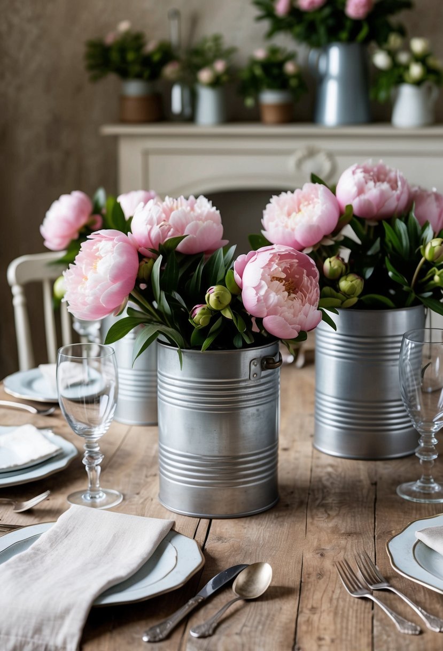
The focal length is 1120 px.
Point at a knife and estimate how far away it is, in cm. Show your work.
Position in the image: (191, 605)
Edges: (144, 641), (247, 564)
Apparent span = √((247 − 144)² + (641 − 564)²) = 129 px
Real span ≈ 12.4 cm
Depth = focal length × real span ÷ apparent span = 1120 × 12.4 ÷ 129 = 107.7 cm
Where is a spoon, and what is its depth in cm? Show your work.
Position in the image: (242, 590)
Edges: (194, 636), (270, 565)
Apparent span = √((270 − 194)² + (636 − 565)²) = 104 px
Real span ≈ 10.4 cm
Depth = focal length × real span ÷ apparent span = 1120 × 10.4 ÷ 104 = 112.0 cm
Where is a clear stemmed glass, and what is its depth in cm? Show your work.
Position in the image: (90, 410)
Edges: (84, 343), (96, 507)
Apparent span = √((96 − 84)² + (507 − 343)²) = 164 px
Real span ≈ 19.0 cm
Depth = focal length × real span ÷ apparent span = 1120 × 19.0 ÷ 164 = 129.8 cm
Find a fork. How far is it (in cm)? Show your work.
Position in the image: (365, 592)
Edges: (334, 564), (417, 635)
Apparent span = √((417 − 334)² + (635 − 564)²) = 109 px
Real span ≈ 10.9 cm
Depth = focal length × real span ÷ apparent span = 1120 × 10.9 ÷ 109 = 112.0 cm
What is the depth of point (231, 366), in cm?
122.8
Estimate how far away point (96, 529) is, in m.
1.189
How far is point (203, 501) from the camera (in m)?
1.272
